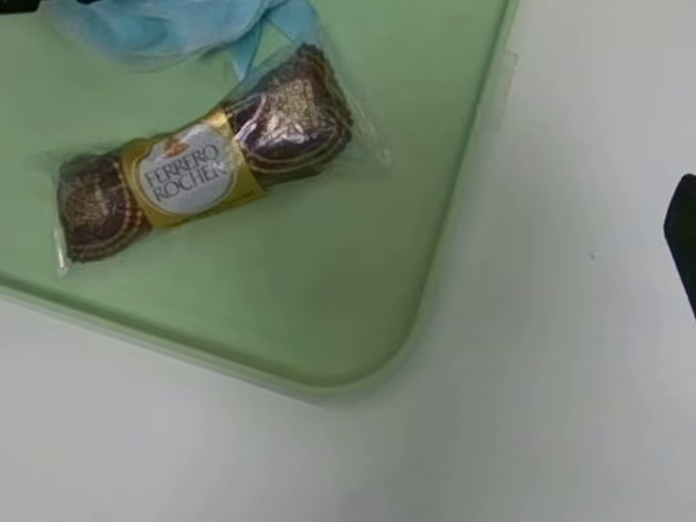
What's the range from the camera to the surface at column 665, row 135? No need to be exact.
313 mm
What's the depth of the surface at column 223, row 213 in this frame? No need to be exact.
342 mm
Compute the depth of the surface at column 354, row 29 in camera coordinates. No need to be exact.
347 mm
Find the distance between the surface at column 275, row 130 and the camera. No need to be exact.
310 mm
